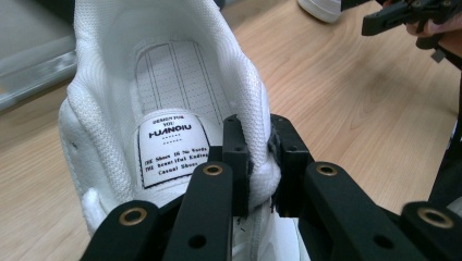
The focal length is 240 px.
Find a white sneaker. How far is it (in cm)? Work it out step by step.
Pixel: (329, 15)
Opposite edges: (306, 11), (340, 11)
Size in pixels = 340 - 306 = 34 px
Physical size ≈ 5.3 cm
Depth = focal length * physical size / size in pixels = 240 * 5.3 / 34 = 37.4 cm
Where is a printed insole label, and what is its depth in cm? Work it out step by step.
Pixel: (172, 136)
Opposite edges: (139, 156), (207, 135)
Size in pixels = sqrt((207 - 139)^2 + (156 - 135)^2) = 71 px
Physical size ≈ 3.2 cm
Depth = focal length * physical size / size in pixels = 240 * 3.2 / 71 = 10.8 cm
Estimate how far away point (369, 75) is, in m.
0.378
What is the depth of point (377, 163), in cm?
29.9
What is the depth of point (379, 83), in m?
0.377
